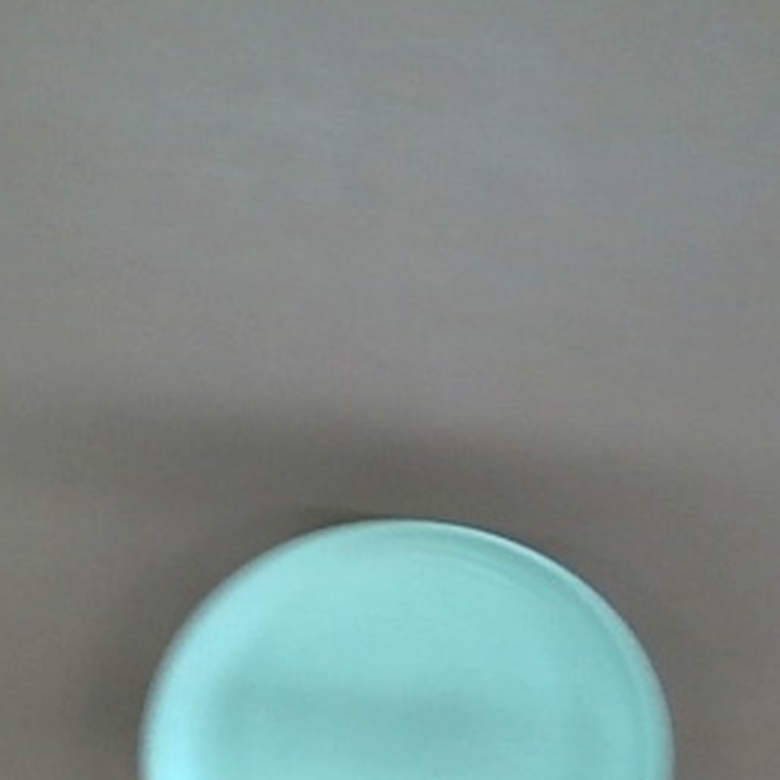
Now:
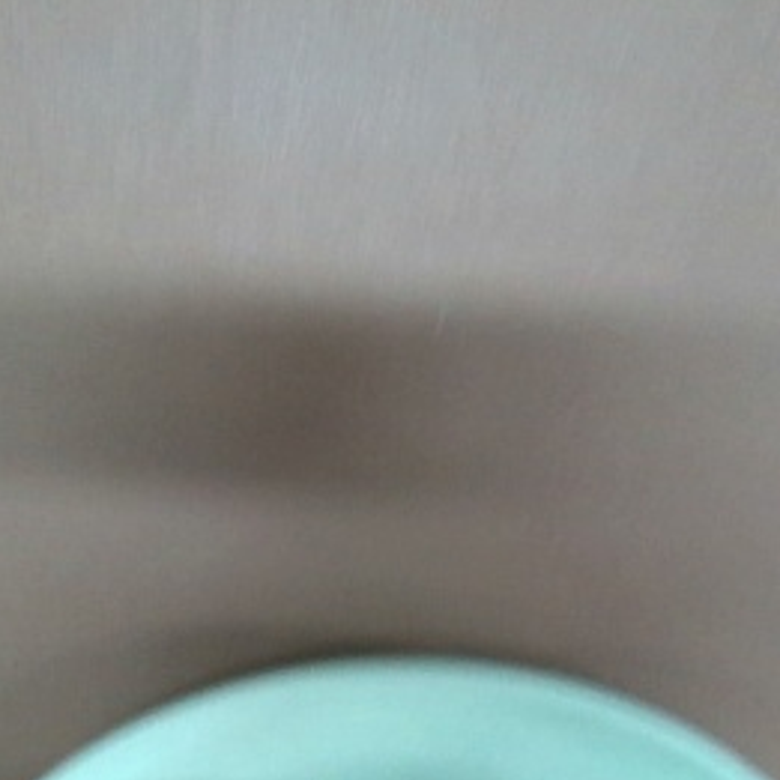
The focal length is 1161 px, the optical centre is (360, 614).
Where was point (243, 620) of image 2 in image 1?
[354, 503]
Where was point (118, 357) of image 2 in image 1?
[306, 369]
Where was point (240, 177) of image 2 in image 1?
[371, 290]
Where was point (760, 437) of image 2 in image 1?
[612, 427]
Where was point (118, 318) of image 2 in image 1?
[308, 351]
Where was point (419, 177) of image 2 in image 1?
[455, 295]
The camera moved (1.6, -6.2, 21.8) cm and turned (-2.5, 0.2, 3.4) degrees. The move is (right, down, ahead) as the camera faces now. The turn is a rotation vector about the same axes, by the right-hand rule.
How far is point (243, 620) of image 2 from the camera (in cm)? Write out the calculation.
Same point in image 1: (354, 503)
Lens distortion: small
Without the rotation = (354, 503) rotated by (2.5, -0.2, -3.4) degrees = (342, 452)
Disparity in y = 452 - 620 = -168 px
Pixels from centre = 452 - 614 = -162 px
Depth = (focal length * move down - pixels from centre * move ahead) / disparity = (1161 * (-6.2) - (-162) * 21.8) / (-168) = (-7198.2 - (-3531.6)) / (-168) = -3666.6 / (-168) = 21.8 cm
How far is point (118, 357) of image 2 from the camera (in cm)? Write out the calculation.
Same point in image 1: (306, 369)
Lens distortion: small
Without the rotation = (306, 369) rotated by (2.5, -0.2, -3.4) degrees = (285, 319)
Disparity in x = 285 - 118 = 167 px
Pixels from centre = 285 - 360 = -75 px
Depth = (focal length * move right - pixels from centre * move ahead) / disparity = (1161 * 1.6 - (-75) * 21.8) / 167 = (1857.6 - (-1635)) / 167 = 3492.6 / 167 = 20.9 cm
